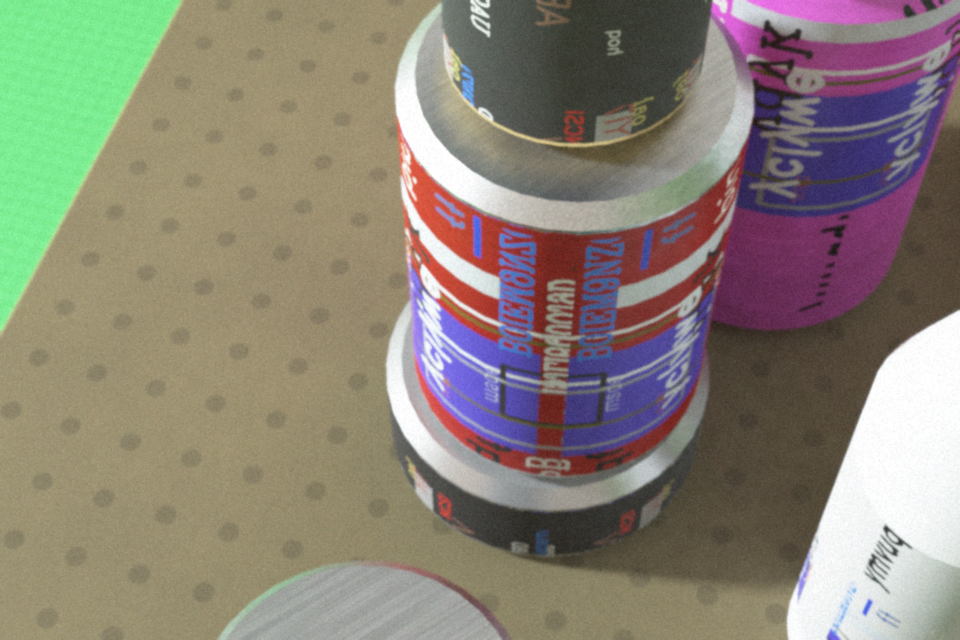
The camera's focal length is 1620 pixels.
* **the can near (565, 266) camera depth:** 12.8 inches.
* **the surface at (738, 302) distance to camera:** 17.9 inches.
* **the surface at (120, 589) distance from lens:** 16.8 inches.
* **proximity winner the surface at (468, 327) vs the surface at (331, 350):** The surface at (468, 327).
